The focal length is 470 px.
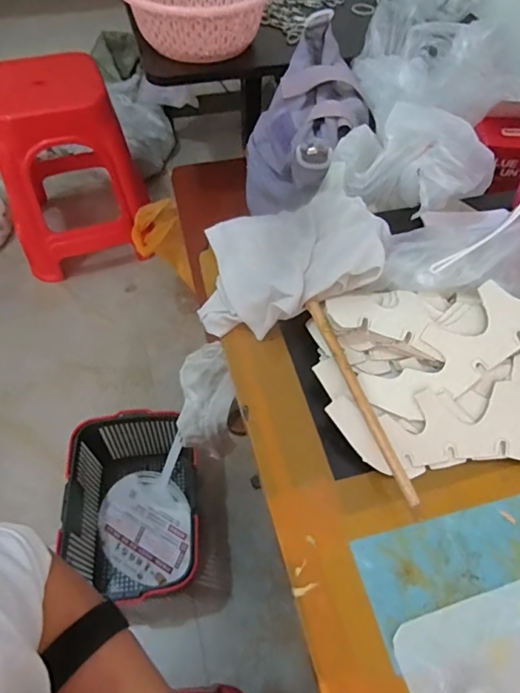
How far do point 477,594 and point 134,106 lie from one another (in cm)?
190.0

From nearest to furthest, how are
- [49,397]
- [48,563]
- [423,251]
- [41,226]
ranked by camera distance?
1. [48,563]
2. [423,251]
3. [49,397]
4. [41,226]

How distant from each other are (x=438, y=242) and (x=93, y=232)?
126.1 cm

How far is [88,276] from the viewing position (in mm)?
1466

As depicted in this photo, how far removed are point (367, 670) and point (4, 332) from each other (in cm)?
128.5

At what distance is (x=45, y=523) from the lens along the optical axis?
107.6 centimetres

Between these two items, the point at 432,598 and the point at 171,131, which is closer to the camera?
the point at 432,598

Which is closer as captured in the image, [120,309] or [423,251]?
[423,251]

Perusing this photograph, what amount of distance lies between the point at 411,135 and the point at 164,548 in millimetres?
869

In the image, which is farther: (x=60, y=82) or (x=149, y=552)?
(x=60, y=82)

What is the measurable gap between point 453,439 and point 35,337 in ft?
3.902

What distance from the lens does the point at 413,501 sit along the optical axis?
317mm

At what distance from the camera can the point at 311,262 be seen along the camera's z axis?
0.413m

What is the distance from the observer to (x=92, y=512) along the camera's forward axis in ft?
3.421

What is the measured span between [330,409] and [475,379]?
11.4cm

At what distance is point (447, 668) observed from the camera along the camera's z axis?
11.16 inches

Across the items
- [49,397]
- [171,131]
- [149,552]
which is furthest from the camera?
[171,131]

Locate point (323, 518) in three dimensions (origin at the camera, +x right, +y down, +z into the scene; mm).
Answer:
(44, 121, 333)

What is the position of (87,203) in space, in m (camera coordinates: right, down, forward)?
(-0.631, -0.525, 1.740)

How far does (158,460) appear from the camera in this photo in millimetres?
1077

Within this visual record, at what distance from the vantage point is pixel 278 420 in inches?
14.81

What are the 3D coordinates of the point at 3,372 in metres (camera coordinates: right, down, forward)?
(-0.677, 0.067, 1.252)

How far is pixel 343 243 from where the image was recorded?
1.337ft
